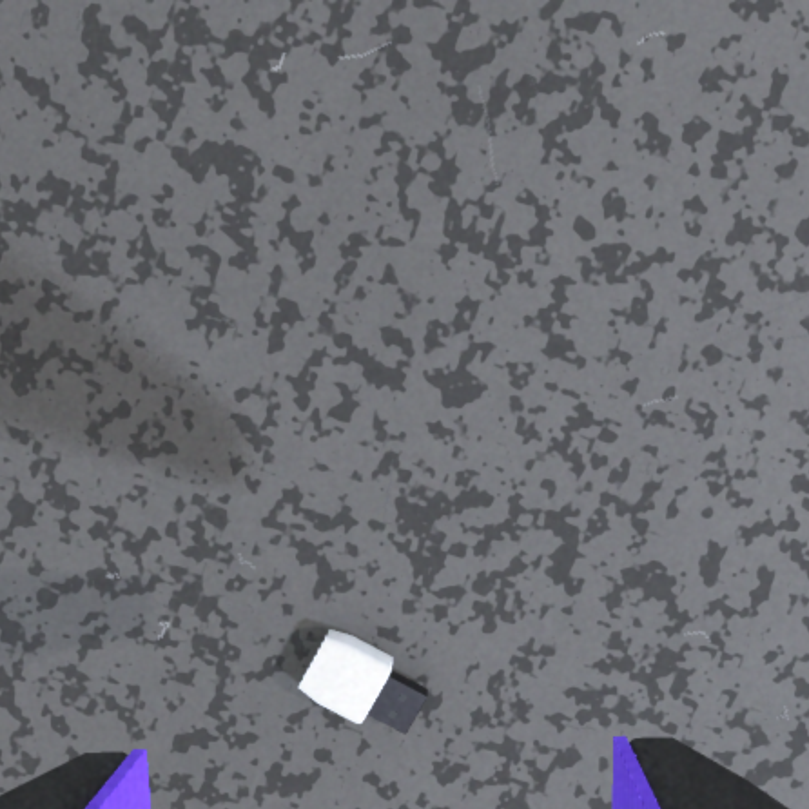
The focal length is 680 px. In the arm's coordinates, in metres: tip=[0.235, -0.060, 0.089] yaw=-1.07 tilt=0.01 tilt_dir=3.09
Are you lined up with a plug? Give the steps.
Plug: pixel (361, 682)
Spot straight below the gripper: (417, 573)
Error right in the picture ≈ -0.014 m
Error up in the picture ≈ -0.025 m
Picture right, in the arm's axes = (cos(yaw), sin(yaw)) = (cos(-1.07), sin(-1.07)) = (0.480, -0.877)
Picture up, in the arm's axes = (-sin(yaw), cos(yaw)) = (0.877, 0.480)
Move = error right × picture right + error up × picture up = -0.014 × (0.480, -0.877) + (-0.025) × (0.877, 0.480) = (-0.029, 0.000) m
New position = tip + move = (0.235, -0.060) + (-0.029, 0.000) = (0.206, -0.060) m
Length of the move = √((-0.029)² + 0.000²) = 0.029 m
Lined up (within 0.02 m)? 0.029 ≥ 0.02, so no
